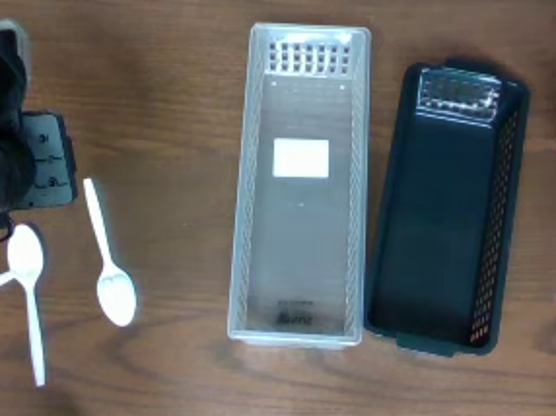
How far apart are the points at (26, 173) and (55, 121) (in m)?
0.04
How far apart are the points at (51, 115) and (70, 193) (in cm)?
5.5
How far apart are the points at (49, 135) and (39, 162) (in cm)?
2.1
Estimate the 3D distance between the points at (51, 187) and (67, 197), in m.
0.01
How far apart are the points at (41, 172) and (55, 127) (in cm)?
3.4
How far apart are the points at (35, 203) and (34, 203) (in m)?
0.001
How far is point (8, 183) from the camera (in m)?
0.56
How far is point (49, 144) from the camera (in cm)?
61.1
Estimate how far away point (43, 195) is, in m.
0.62
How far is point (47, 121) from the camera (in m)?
0.61
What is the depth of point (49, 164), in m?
0.61
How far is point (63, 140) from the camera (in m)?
0.61
